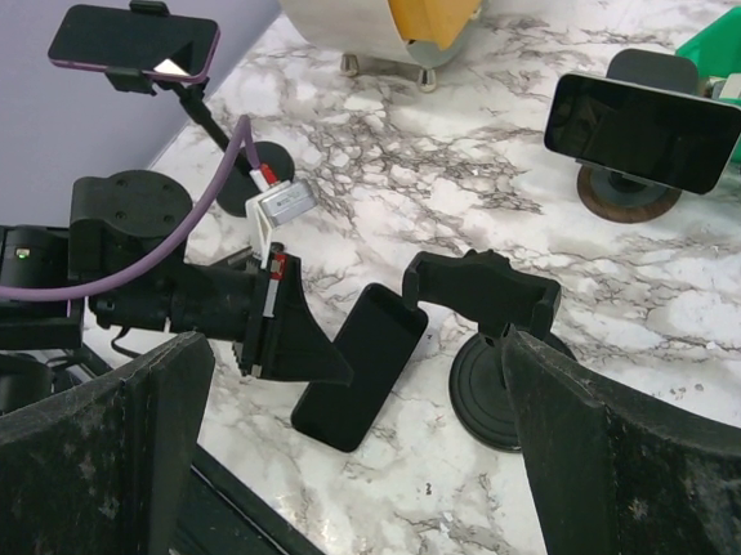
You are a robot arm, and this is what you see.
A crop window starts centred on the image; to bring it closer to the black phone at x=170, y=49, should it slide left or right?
left

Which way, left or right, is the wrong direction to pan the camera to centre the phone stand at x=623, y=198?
left

